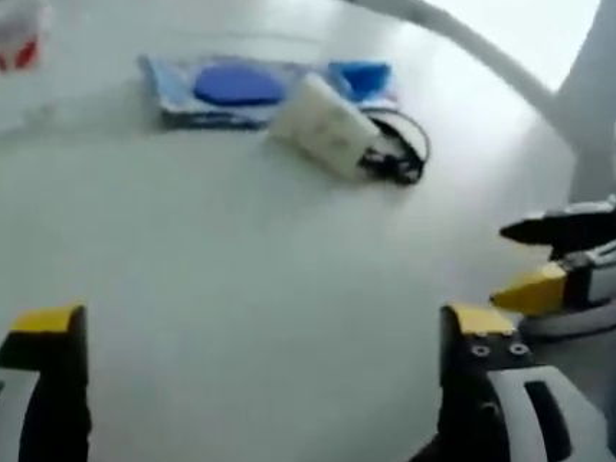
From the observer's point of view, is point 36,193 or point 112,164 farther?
point 112,164

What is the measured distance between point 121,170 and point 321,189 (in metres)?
0.16

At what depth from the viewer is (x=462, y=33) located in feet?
6.03

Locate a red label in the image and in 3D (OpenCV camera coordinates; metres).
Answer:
[25,53], at (-0.203, -0.122, 0.120)

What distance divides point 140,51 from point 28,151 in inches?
8.63

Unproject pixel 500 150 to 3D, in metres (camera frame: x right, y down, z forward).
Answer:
(0.402, -0.144, 0.523)

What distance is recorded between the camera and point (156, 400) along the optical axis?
0.405ft

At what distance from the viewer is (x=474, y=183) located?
0.38 metres

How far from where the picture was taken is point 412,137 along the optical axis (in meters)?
0.39

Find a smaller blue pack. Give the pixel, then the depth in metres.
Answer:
[363,74], 0.379 metres

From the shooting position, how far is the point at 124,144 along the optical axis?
206mm

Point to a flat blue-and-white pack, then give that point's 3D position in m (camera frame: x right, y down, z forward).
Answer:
[173, 94], at (-0.121, -0.123, 0.239)

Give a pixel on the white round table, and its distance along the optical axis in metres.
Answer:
(219, 265), 0.183 metres

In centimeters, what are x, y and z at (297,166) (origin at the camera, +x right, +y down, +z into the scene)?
(-0.9, -5.7, 26.4)

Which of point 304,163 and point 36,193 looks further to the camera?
point 304,163

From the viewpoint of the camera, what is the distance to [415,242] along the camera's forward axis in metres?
0.26

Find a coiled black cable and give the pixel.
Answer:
[403,144]

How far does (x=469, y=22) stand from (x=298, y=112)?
8.281 ft

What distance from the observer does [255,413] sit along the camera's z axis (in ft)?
0.46

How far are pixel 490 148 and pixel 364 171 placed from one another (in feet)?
1.21

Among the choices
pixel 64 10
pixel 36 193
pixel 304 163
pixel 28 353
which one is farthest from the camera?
pixel 64 10

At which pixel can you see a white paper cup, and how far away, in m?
(324, 123), 0.242 m

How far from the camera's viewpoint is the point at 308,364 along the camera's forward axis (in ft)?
0.55
